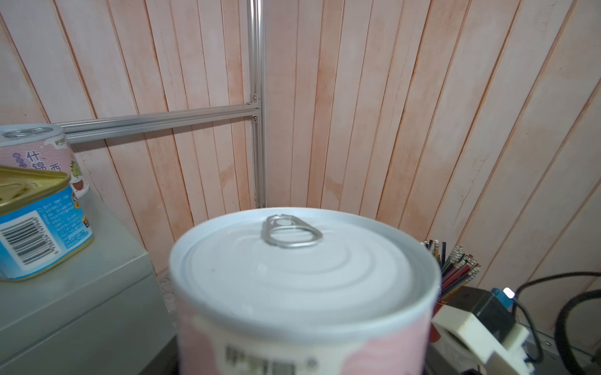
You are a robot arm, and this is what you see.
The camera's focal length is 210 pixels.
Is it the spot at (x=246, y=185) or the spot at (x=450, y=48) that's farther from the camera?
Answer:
That's the spot at (x=246, y=185).
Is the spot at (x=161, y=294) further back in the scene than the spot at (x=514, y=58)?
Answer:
no
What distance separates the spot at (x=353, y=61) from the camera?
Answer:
Close to 52.9 centimeters.
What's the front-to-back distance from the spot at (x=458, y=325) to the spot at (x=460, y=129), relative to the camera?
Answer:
The spot at (x=460, y=129) sits 29.9 centimeters further back.
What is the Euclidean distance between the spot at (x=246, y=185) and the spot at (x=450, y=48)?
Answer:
Estimated: 67.5 centimeters.
